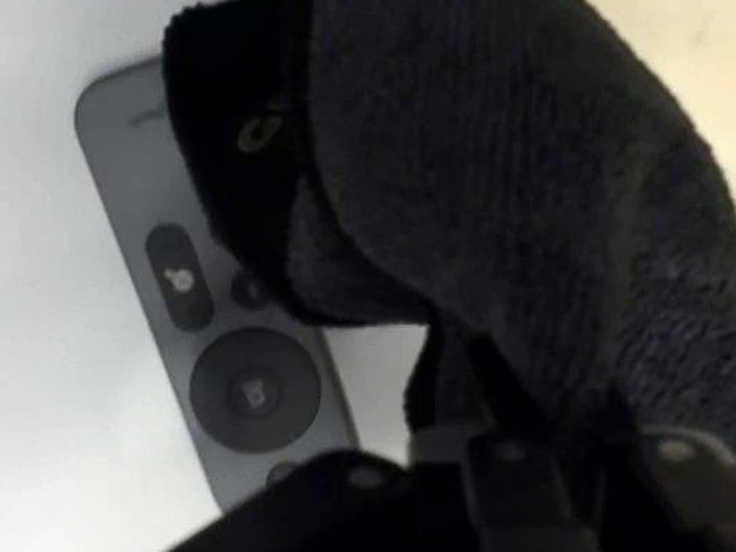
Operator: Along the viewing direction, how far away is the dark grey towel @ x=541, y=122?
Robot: 5.7in
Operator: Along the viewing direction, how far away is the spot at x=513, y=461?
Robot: 4.9in
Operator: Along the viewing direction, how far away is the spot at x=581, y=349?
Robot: 5.5in
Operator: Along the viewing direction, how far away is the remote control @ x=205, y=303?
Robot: 12.0in
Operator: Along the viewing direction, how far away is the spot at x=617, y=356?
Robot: 5.7in
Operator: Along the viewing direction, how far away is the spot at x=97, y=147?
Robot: 11.5in
